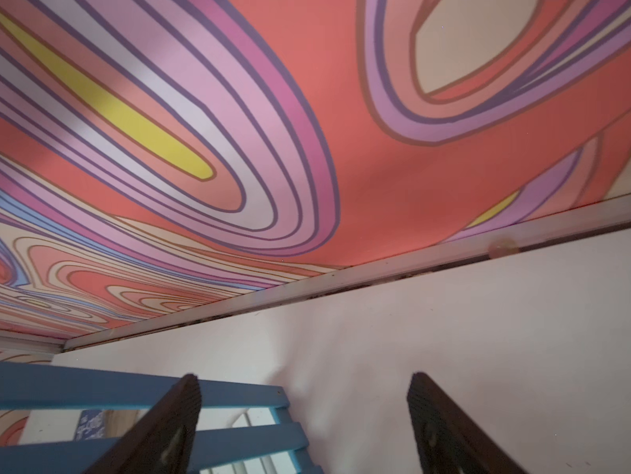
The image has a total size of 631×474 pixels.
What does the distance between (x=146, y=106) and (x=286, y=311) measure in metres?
0.248

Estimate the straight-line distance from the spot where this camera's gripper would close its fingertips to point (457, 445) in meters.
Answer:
0.047

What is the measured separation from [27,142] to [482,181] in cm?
36.0

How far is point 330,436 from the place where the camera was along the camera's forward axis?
0.252 m

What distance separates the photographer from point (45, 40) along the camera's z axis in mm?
142

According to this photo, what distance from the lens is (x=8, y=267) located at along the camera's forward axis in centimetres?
34.8

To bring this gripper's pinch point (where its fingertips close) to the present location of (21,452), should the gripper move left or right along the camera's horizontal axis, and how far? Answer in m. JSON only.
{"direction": "left", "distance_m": 0.122}

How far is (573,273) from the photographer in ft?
0.706

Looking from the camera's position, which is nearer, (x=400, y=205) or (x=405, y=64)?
(x=405, y=64)

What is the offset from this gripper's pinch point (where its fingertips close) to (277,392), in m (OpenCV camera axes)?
(-0.039, 0.103, 0.184)

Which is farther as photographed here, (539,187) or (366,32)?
(539,187)

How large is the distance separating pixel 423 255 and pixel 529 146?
12.8 centimetres

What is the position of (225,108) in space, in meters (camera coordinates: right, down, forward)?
(-0.060, -0.080, 0.174)

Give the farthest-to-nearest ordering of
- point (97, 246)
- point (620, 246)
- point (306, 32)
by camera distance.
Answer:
point (97, 246) > point (620, 246) > point (306, 32)

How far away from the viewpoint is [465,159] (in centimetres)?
20.7

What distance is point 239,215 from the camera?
26.3 centimetres

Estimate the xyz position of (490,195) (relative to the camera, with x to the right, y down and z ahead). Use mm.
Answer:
(152, -34, 237)

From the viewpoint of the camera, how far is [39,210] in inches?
10.20

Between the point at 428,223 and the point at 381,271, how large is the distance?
0.234 feet

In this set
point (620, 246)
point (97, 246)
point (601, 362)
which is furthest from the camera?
point (97, 246)

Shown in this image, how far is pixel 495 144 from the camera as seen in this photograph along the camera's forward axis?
0.647 feet

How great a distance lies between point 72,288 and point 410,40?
53.9 cm

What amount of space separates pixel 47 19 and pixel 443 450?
0.813 feet

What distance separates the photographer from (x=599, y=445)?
0.174 meters

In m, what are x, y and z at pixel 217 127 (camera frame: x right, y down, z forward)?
(-0.070, -0.072, 0.187)

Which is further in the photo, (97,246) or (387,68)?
(97,246)

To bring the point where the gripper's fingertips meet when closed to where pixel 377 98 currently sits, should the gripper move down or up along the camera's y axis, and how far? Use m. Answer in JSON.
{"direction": "up", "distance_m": 0.133}
